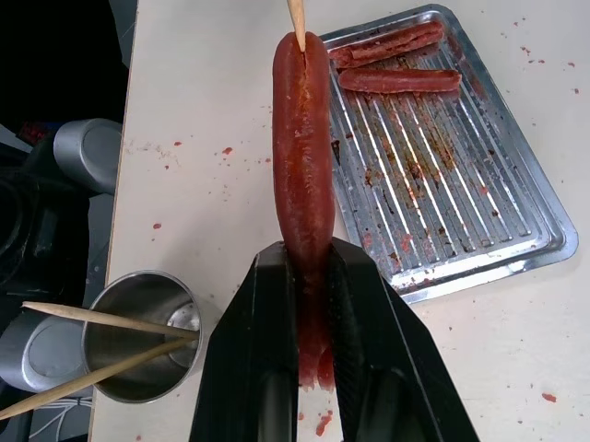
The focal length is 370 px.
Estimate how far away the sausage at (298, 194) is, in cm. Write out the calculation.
Physical span ≈ 1.4 cm
Endpoints: (274, 196), (333, 193)
Span in pixels = √((333 − 274)² + (196 − 193)²) = 59 px
Distance = focal length × physical span ÷ span in pixels = 370 × 1.4 ÷ 59 = 8.8 cm
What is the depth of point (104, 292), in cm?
19.9
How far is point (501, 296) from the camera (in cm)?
23.6
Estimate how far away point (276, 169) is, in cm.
9.1
